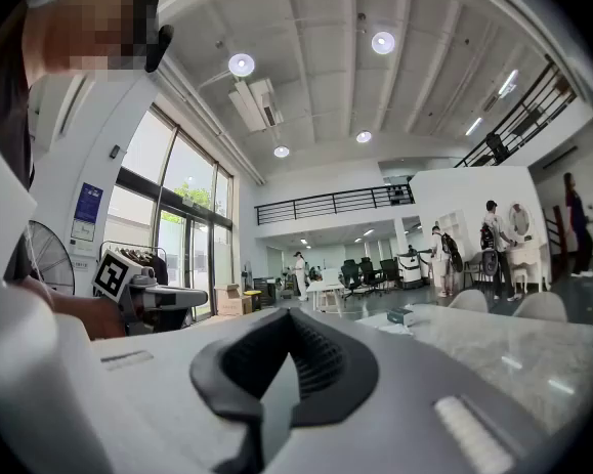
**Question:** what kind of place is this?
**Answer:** it's a big, bright indoor space with a high white ceiling, tall windows and an upper level with railings.

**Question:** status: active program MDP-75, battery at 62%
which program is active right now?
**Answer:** the active program is MDP-75.

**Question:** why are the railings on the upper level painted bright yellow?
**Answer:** they're not yellow, they're black

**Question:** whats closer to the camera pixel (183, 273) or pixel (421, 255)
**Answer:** pixel (183, 273)

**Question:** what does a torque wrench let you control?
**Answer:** how tightly a bolt or nut is fastened

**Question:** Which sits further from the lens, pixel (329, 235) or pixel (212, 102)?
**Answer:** pixel (329, 235)

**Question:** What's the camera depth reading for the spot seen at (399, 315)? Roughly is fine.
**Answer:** 0.8 m

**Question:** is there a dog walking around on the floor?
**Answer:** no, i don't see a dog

